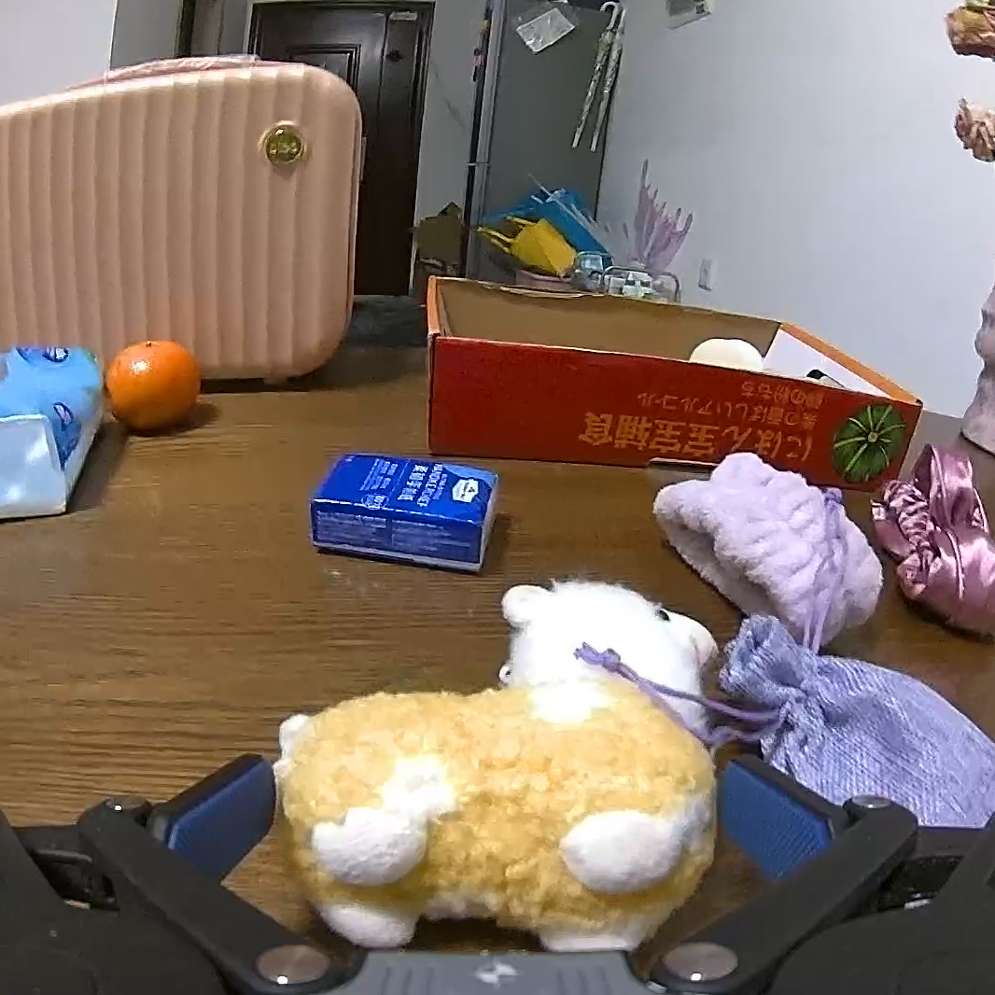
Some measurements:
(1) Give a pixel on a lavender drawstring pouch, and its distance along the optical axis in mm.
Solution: x=866, y=728, 179 mm
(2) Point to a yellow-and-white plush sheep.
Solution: x=504, y=789
